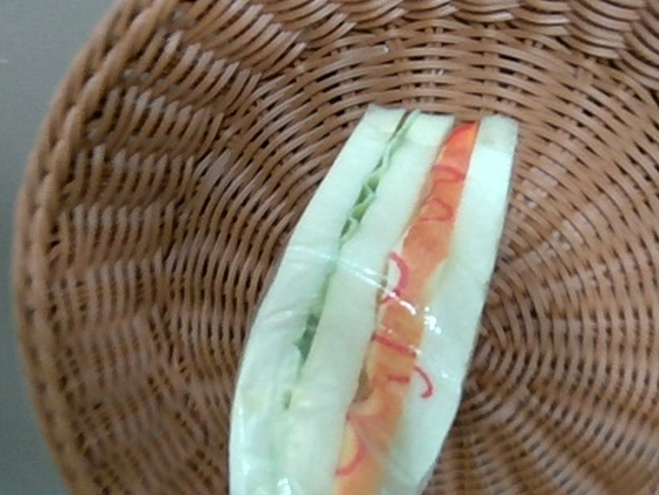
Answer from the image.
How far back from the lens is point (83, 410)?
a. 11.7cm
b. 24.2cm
b
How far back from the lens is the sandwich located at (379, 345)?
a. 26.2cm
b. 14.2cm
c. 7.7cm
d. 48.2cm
b
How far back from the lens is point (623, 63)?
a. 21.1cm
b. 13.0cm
a
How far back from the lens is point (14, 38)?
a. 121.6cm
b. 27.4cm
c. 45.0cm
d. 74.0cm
b
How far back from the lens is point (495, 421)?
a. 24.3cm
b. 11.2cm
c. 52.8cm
a
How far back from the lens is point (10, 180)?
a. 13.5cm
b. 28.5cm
b
